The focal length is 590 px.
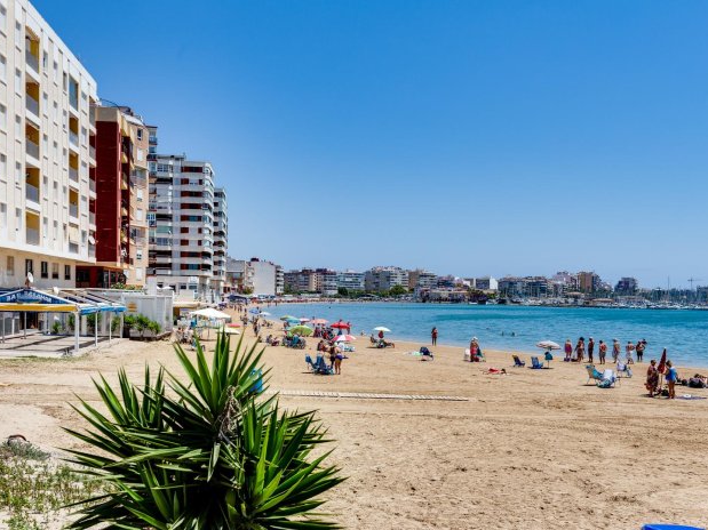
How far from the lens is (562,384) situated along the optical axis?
26001mm

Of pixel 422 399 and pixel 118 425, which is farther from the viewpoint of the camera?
pixel 422 399

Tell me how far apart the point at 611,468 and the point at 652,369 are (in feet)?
41.6

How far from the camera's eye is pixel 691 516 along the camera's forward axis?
9557 millimetres

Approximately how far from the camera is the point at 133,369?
22.9 meters

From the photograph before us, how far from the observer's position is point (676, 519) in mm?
9455

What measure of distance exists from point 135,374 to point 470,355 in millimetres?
20510

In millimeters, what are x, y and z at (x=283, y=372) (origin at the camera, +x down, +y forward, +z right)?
(4842, 26259, -3174)

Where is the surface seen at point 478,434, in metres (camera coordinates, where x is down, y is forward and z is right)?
(4.27, 14.74, 3.13)

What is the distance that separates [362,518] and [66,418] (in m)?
8.78

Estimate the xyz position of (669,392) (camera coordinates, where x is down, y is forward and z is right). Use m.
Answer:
(4.86, 22.37, 12.02)

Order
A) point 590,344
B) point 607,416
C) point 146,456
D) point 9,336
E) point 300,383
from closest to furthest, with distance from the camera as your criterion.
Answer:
point 146,456 < point 607,416 < point 300,383 < point 9,336 < point 590,344

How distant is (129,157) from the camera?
52.0m

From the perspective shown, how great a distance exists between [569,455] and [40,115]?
3384cm

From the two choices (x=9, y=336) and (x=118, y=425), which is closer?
(x=118, y=425)

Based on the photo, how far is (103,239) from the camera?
4721 cm

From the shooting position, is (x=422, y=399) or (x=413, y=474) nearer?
(x=413, y=474)

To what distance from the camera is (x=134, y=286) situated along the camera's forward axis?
52.7 metres

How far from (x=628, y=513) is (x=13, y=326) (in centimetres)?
3165

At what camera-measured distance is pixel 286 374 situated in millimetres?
25884

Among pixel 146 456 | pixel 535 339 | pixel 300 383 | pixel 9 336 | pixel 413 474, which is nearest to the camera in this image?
pixel 146 456

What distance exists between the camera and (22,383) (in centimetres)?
1842

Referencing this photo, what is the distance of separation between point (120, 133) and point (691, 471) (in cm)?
4693
